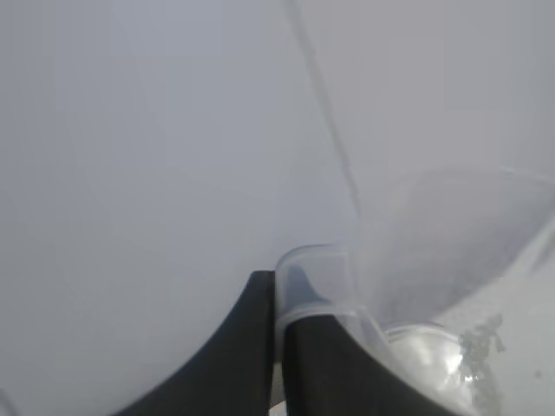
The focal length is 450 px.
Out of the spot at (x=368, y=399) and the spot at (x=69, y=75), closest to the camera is the spot at (x=368, y=399).
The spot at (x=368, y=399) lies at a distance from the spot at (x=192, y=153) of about 0.366 metres.
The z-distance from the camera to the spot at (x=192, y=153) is 0.412 metres.
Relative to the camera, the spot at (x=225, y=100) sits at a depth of 0.421 metres.
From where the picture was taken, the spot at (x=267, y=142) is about 0.440 metres away.
